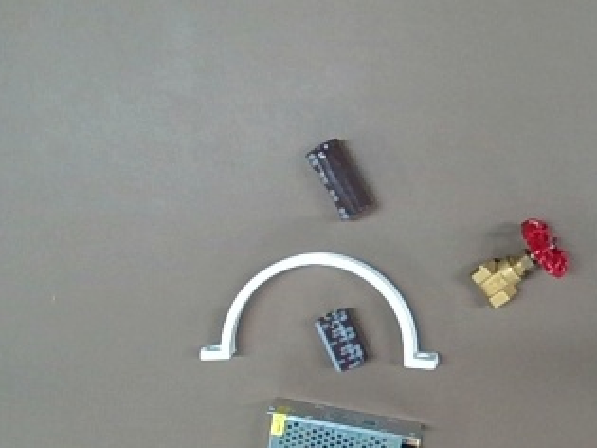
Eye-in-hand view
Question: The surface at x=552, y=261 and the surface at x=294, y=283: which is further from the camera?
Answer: The surface at x=294, y=283.

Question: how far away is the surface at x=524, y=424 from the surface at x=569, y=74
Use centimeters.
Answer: Approximately 29.3 cm.

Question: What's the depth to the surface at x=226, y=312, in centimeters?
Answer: Approximately 64.4 cm.

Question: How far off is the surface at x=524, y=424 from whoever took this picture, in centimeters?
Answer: Approximately 60.2 cm.

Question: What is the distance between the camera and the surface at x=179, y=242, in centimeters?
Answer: Approximately 64.6 cm.

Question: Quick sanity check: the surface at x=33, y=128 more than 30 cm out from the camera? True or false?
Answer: True.

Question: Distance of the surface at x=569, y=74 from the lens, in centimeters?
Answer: Approximately 57.5 cm.

